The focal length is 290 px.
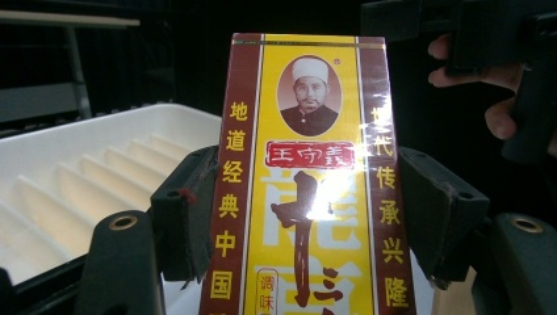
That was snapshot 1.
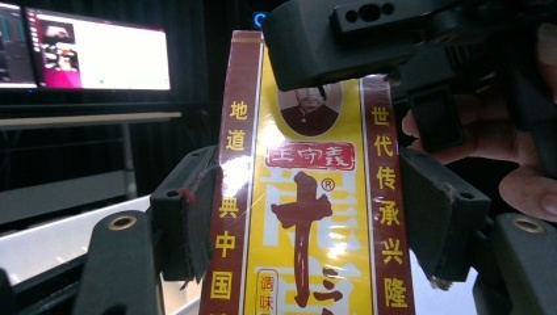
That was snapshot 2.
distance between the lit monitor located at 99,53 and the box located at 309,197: 177 cm.
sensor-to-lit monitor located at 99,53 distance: 147 cm.
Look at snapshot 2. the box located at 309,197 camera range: 8 cm.
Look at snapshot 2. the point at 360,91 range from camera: 10 cm.
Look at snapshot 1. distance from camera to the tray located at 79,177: 25 cm.
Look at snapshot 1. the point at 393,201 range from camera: 8 cm.
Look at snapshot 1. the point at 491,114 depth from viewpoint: 19 cm.
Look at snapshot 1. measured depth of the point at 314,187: 8 cm.
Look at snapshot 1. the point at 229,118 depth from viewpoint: 9 cm.
